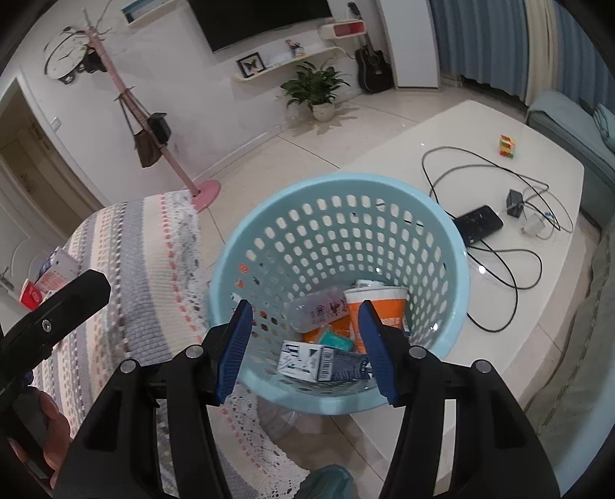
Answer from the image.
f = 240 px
deeper of the low white table @ (500, 180) and the teal packet @ (335, 340) ... The low white table
the phone @ (479, 223) / the milk carton @ (323, 363) distance ... 49 centimeters
distance from camera to the striped tablecloth @ (154, 261) ... 20 centimeters
viewer distance to the phone @ (479, 223) ... 45 centimeters
which nearer the milk carton @ (323, 363) or the pink coat stand @ (165, 154) ... The milk carton
line length the teal packet @ (335, 340) to the pink coat stand @ (165, 154) ... 155 centimeters
camera depth of the light blue perforated basket @ (454, 246) ... 19 centimeters
